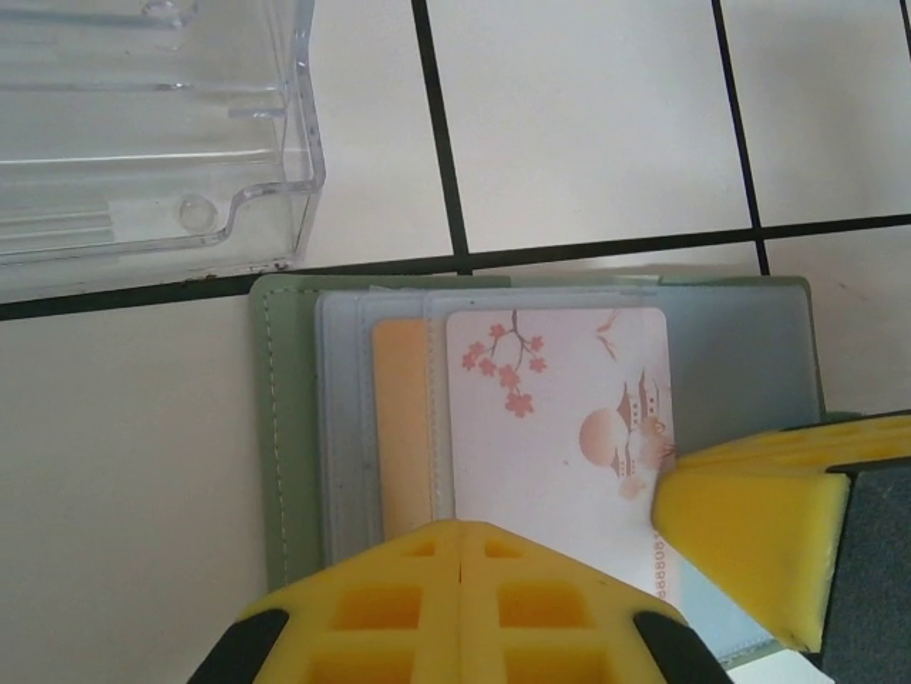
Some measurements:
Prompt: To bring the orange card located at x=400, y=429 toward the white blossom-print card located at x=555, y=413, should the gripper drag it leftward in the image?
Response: no

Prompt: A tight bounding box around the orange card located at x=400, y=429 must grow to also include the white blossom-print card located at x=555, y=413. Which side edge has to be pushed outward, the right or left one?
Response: right

